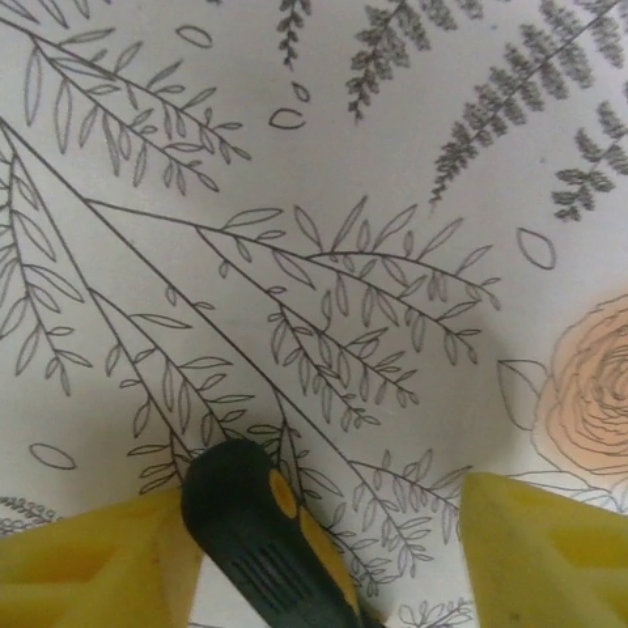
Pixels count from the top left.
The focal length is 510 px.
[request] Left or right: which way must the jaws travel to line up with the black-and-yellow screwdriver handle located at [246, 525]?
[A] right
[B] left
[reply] B
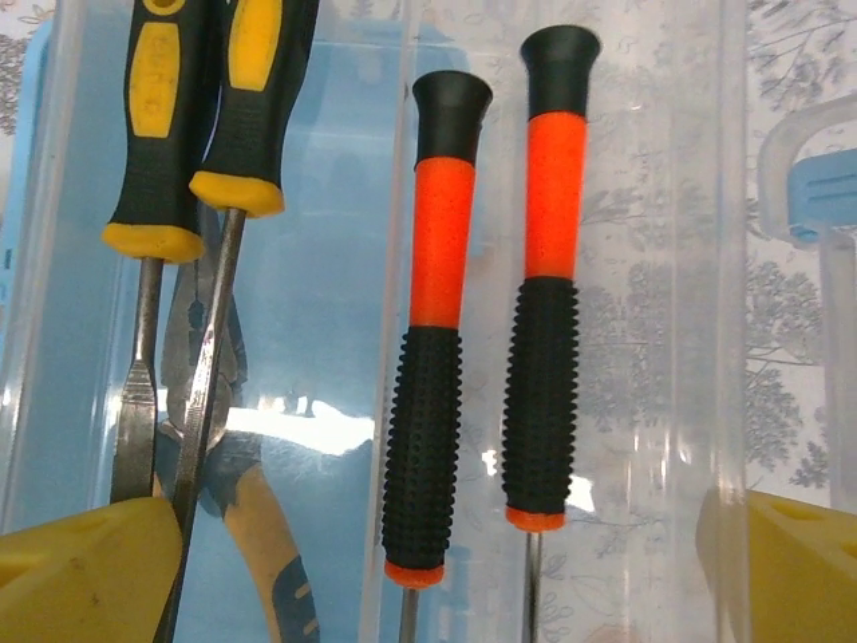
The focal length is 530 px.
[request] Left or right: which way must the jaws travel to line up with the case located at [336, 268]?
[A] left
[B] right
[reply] A
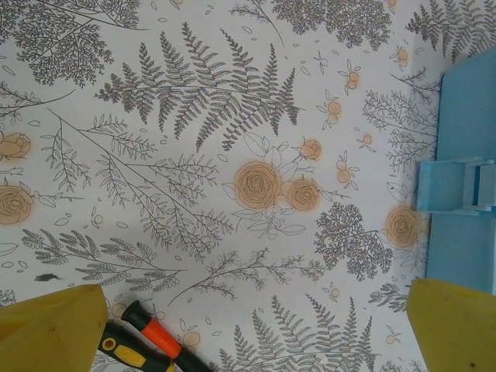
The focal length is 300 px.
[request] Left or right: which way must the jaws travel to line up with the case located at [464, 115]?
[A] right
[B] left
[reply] A
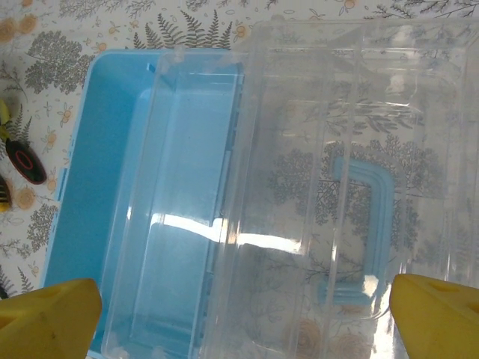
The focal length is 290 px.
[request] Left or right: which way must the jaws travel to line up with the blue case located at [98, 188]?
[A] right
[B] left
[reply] B
